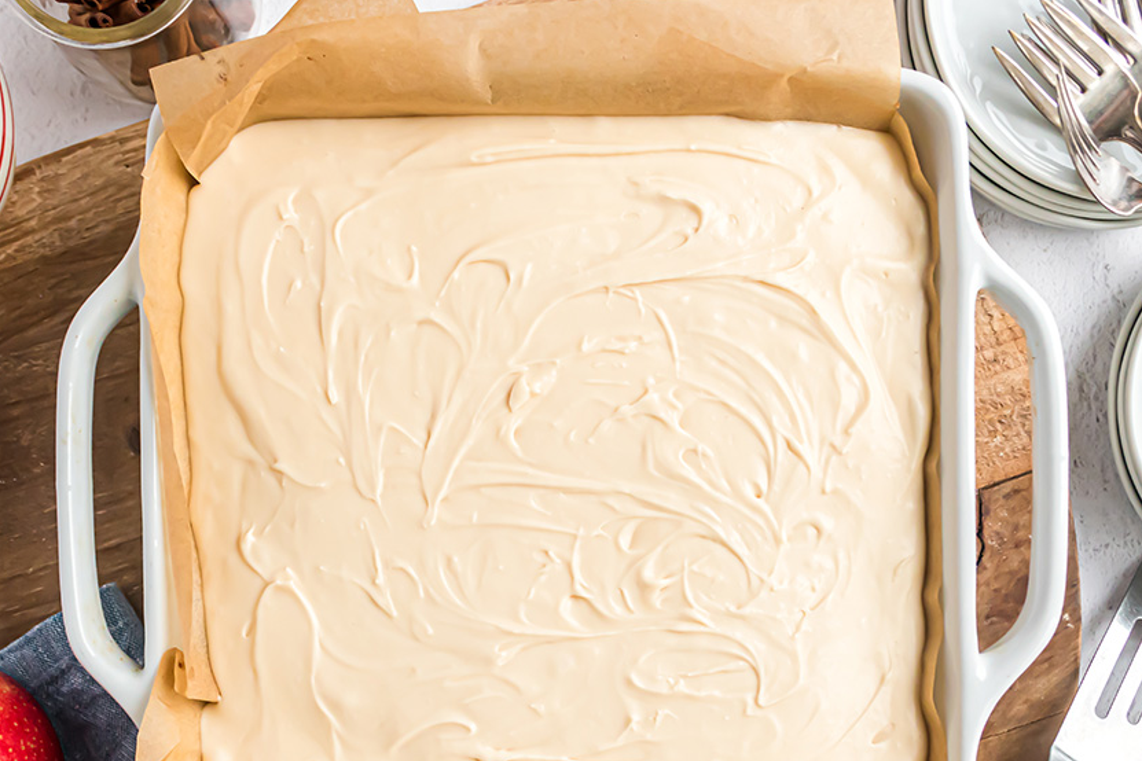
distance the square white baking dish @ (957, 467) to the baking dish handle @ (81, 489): 26.1 cm
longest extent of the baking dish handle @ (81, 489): 14.2 cm
